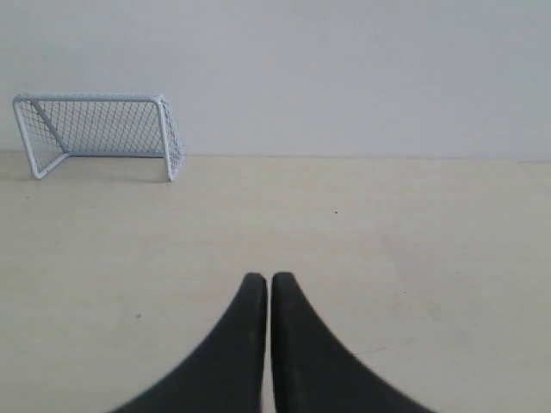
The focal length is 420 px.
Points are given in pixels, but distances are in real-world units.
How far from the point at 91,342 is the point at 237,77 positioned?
406mm

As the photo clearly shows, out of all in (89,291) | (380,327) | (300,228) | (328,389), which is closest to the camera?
(328,389)

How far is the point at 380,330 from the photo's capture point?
0.368 metres

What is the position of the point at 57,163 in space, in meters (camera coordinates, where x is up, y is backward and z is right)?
(0.037, -0.656, -0.333)

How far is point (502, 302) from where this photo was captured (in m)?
0.399

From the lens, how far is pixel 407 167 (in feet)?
2.145

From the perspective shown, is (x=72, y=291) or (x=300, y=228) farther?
(x=300, y=228)

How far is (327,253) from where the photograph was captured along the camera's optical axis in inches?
18.24

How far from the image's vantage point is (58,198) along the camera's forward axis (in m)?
0.569

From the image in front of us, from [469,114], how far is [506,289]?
0.313 meters

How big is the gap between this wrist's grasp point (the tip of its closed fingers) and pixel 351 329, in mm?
273

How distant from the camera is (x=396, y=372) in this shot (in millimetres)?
331

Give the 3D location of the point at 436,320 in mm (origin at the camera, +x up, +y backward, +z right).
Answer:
(-117, -379, 144)

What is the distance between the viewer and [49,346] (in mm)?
355

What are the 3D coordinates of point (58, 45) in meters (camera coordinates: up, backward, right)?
(0.204, -0.609, -0.306)

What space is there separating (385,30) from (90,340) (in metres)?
0.510

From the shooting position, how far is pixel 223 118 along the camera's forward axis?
65.7cm

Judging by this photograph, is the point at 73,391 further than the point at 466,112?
No

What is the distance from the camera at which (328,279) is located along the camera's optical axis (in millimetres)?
426

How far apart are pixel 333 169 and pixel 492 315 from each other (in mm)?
317

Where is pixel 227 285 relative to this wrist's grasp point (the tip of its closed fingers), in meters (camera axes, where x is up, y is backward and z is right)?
(-0.064, -0.298, -0.045)

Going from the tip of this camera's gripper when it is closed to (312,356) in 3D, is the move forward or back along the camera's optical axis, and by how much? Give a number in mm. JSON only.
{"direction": "back", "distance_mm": 45}

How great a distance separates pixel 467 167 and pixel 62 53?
62.3 centimetres

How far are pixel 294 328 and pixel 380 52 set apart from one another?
1.882 feet

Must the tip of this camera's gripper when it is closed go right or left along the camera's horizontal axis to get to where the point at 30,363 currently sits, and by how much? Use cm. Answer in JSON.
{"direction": "left", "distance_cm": 19.3}

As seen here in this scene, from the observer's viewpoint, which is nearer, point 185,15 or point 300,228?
point 300,228

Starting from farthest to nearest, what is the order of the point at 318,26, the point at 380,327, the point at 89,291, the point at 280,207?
the point at 318,26 → the point at 280,207 → the point at 89,291 → the point at 380,327
